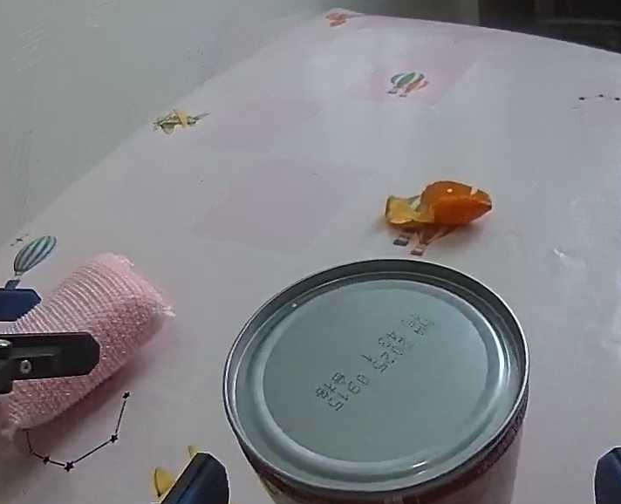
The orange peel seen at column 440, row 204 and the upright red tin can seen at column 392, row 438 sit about 0.20m from each other.
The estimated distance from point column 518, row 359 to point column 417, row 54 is 0.47m.
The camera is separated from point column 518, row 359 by 0.10m.
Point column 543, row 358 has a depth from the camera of 0.20m.
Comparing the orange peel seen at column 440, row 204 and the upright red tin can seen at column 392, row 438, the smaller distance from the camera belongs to the upright red tin can.
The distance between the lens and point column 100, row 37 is 0.52m.
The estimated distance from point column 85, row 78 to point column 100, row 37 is 0.05m.
